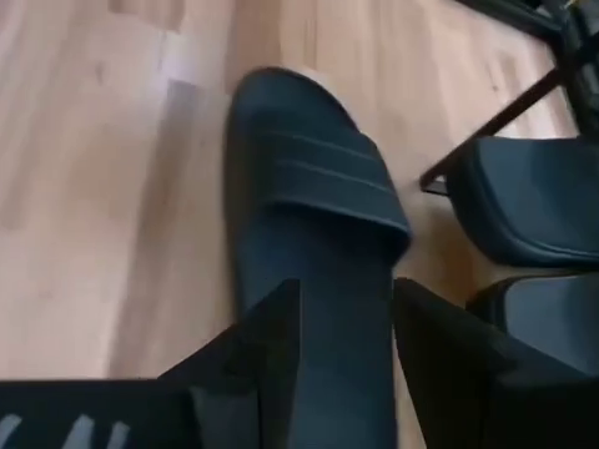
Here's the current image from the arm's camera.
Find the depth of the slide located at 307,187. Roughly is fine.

18 centimetres.

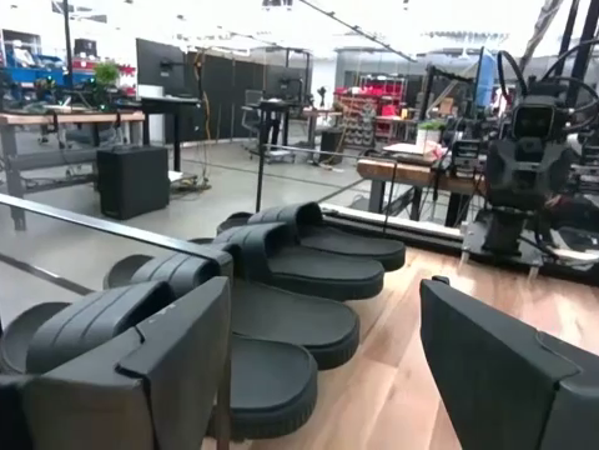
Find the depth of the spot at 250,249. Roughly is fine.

43 centimetres.

